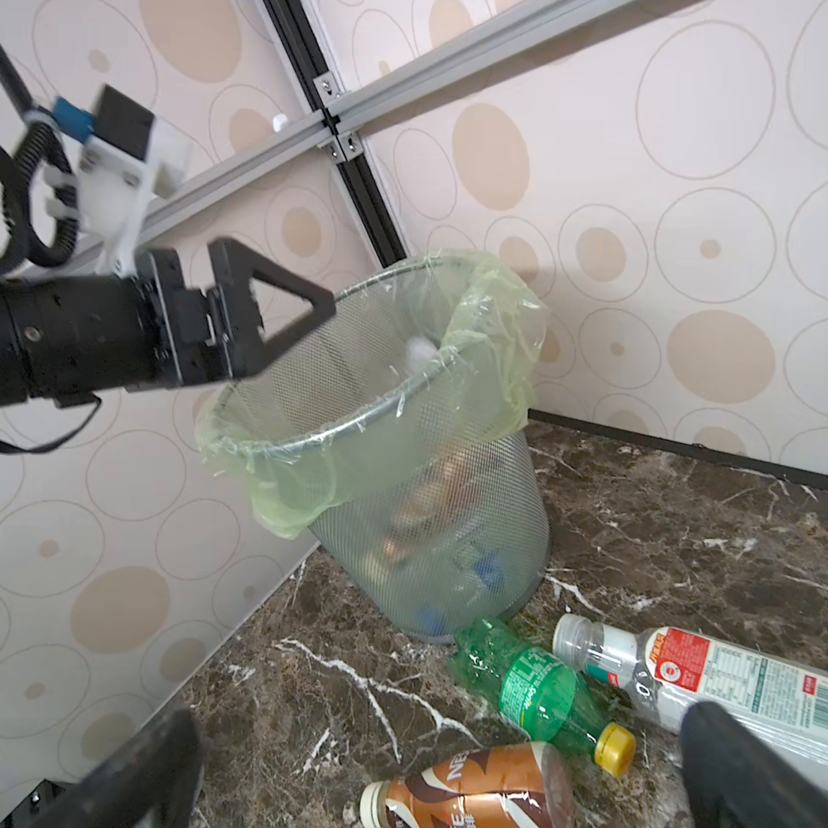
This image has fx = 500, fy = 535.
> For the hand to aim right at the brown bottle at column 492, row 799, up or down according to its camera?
down
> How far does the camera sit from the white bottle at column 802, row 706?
312 millimetres
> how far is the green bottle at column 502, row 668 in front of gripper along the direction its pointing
228 millimetres
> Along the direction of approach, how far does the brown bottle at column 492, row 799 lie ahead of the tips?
143 millimetres
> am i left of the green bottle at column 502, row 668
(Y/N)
Y
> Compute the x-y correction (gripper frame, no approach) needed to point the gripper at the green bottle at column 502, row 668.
51 millimetres to the right / 246 millimetres down
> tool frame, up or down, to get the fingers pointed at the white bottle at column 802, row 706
down
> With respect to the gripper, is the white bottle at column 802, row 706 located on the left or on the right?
right
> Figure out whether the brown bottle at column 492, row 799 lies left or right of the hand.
right
